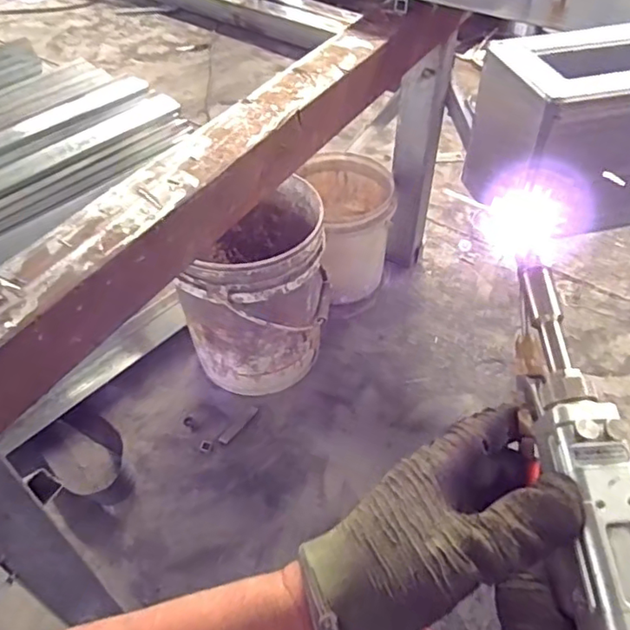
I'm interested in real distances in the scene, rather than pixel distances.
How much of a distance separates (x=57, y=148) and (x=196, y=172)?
1.122 m

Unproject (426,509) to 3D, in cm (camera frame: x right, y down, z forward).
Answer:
(5.6, 9.7, 28.9)

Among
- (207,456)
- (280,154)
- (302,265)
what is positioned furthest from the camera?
(207,456)

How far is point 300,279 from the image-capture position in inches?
39.56

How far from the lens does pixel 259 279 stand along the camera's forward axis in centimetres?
96.2

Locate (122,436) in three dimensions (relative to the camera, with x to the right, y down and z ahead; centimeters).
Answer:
(-38.1, 24.0, 114.6)

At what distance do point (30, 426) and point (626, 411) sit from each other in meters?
1.166

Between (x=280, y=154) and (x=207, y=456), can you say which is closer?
(x=280, y=154)

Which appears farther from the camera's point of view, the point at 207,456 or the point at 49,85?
the point at 49,85

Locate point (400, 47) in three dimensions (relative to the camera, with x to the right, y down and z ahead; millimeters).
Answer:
(129, -405, 874)

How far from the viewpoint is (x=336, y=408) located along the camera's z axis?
117.4 cm

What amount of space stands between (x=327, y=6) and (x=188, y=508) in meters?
2.288

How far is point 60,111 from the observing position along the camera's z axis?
1698 mm

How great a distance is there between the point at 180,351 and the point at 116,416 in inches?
7.65

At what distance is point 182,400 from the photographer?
47.13 inches

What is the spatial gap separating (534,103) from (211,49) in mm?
2328

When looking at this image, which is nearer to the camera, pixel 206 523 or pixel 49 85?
pixel 206 523

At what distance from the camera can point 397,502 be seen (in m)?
0.295

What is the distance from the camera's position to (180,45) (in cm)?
238.3

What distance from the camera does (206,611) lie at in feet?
0.983

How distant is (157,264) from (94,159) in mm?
1138

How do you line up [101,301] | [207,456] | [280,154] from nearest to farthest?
[101,301] → [280,154] → [207,456]

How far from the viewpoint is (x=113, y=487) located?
40.90 inches
